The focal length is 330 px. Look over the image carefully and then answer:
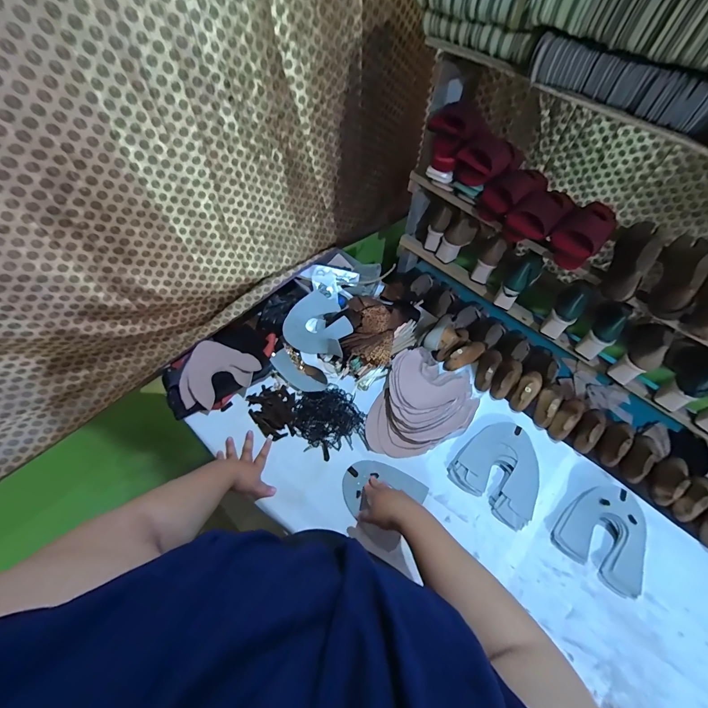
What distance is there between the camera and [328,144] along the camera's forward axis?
2.709ft

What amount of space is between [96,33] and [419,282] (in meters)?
0.92

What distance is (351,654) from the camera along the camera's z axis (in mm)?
228

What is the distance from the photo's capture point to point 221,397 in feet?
2.62

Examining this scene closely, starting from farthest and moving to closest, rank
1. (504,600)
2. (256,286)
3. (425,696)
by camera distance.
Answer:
(256,286), (504,600), (425,696)

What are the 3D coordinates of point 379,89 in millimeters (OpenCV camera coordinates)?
(64, -655, 817)

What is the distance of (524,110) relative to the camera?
2.917 ft

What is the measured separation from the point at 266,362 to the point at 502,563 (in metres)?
0.69

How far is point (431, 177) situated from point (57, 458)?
48.37 inches

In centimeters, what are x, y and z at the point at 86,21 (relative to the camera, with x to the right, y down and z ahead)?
(-35.0, -43.5, 43.3)

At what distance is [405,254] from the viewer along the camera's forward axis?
1151 millimetres

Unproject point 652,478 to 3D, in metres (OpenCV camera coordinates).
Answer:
(0.676, 0.281, 0.747)

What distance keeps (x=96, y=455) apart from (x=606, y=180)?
5.318ft

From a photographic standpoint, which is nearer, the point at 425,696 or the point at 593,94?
the point at 425,696

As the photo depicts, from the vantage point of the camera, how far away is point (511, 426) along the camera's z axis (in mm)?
788

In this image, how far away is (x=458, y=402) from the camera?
0.80 meters

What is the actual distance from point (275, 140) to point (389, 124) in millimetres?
380

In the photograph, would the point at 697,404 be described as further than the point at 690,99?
Yes

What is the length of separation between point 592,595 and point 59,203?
1158mm

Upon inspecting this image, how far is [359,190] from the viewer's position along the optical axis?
1.01 m

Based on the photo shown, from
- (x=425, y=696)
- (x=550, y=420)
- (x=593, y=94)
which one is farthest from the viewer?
(x=550, y=420)

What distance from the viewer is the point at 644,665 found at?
569 mm

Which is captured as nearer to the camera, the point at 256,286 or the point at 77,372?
the point at 77,372
